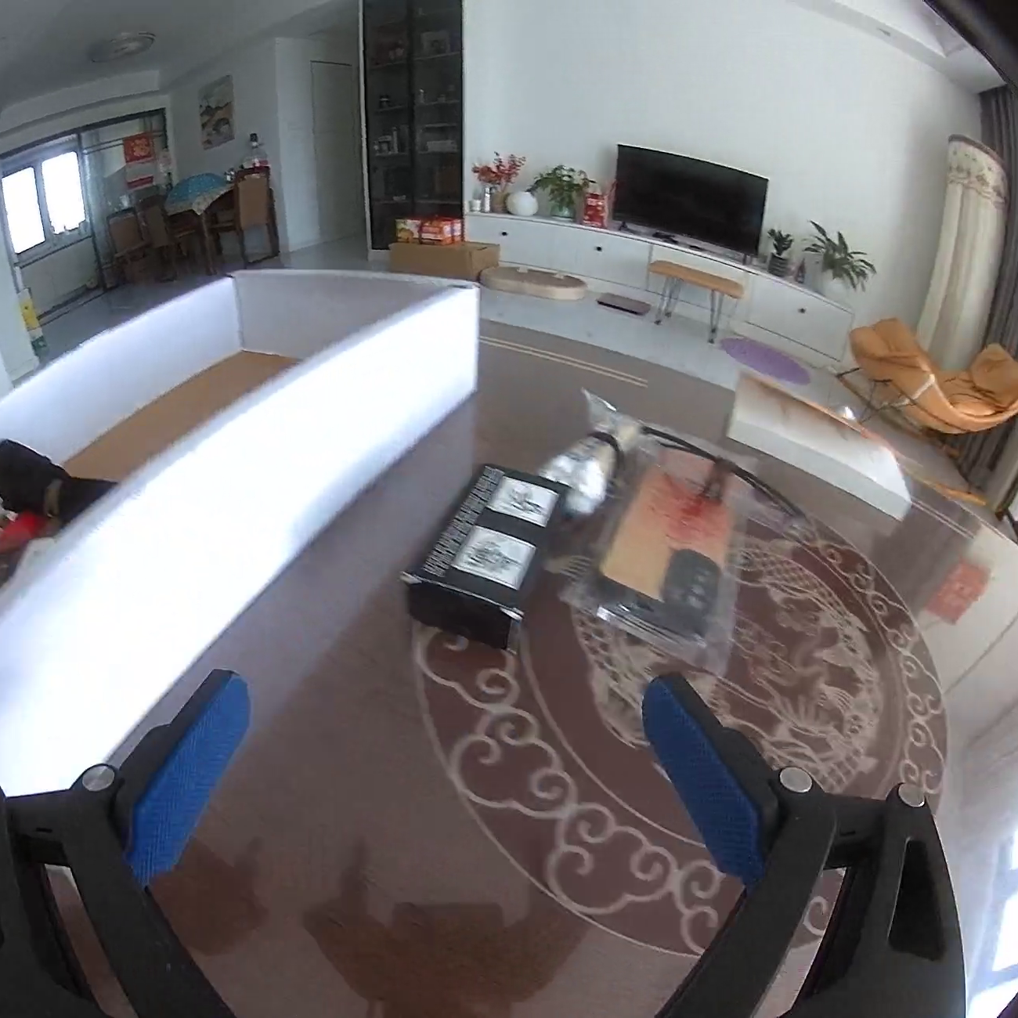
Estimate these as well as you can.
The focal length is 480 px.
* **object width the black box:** 51 mm
